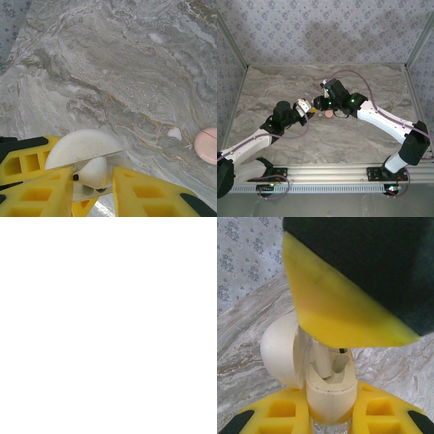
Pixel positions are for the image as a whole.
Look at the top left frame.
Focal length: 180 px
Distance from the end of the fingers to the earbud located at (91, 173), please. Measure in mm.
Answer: 5
